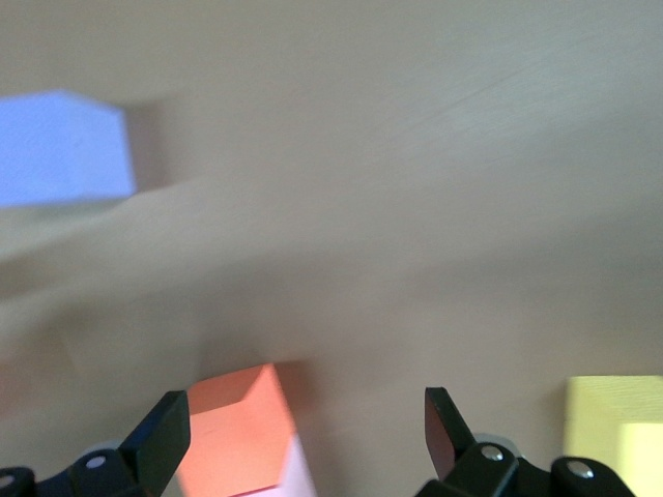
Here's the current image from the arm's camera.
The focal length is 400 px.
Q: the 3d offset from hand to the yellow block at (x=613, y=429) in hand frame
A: 18.5cm to the right, 6.1cm down, 7.4cm forward
